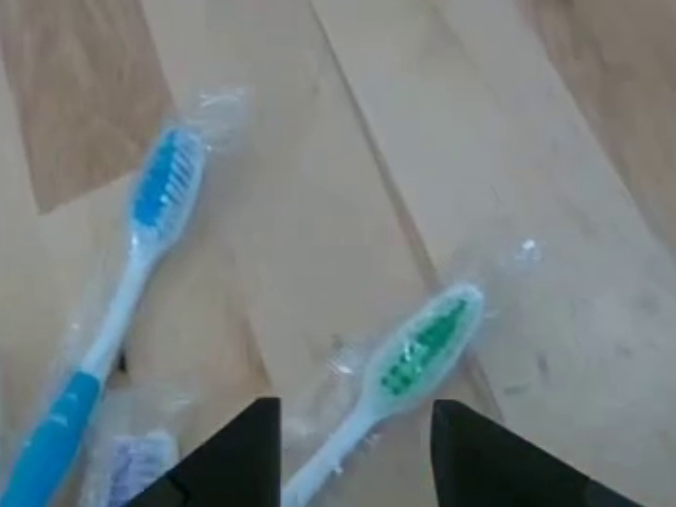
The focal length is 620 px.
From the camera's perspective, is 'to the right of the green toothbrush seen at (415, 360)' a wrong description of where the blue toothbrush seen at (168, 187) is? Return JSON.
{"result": "yes"}
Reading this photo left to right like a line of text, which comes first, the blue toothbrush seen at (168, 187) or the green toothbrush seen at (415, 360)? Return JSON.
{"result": "the blue toothbrush"}
